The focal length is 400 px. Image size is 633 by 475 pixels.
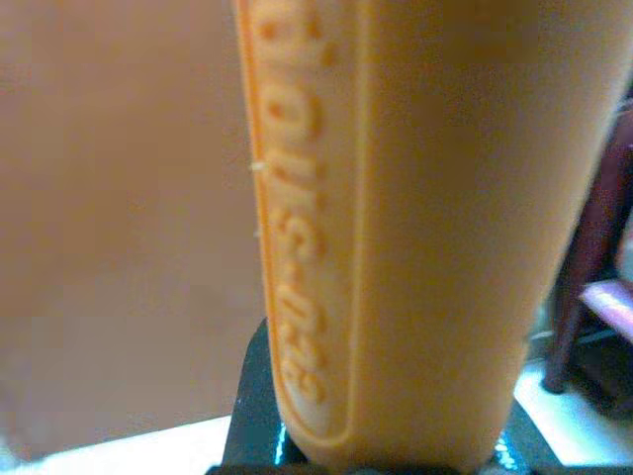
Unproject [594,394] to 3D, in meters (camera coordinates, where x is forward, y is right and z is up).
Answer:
(0.881, 0.612, -0.345)

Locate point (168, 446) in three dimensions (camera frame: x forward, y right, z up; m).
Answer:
(0.940, -0.355, -0.491)

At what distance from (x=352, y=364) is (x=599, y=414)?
1094 mm

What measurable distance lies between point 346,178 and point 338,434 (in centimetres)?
4.3

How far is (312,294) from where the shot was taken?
61mm

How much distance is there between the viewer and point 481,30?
4.1 cm

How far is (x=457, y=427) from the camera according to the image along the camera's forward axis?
6.3 centimetres

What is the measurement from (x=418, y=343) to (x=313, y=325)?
0.64 inches

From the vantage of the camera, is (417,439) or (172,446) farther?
(172,446)

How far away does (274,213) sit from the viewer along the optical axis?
0.06 metres

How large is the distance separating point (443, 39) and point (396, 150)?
0.01 meters

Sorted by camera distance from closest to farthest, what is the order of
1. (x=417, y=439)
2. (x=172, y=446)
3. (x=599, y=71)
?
(x=599, y=71)
(x=417, y=439)
(x=172, y=446)

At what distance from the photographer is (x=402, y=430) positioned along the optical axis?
0.209ft

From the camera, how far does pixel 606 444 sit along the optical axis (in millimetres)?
830

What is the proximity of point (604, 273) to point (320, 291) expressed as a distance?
89.6 cm

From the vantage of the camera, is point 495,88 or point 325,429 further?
point 325,429

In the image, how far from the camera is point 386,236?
0.173 ft

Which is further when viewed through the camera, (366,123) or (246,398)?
(246,398)

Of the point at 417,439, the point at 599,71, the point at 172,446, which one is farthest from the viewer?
the point at 172,446

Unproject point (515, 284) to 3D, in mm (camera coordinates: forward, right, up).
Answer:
(54, 27, -6)

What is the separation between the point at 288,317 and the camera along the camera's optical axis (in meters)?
0.07

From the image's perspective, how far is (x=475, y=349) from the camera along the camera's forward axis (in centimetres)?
5.8
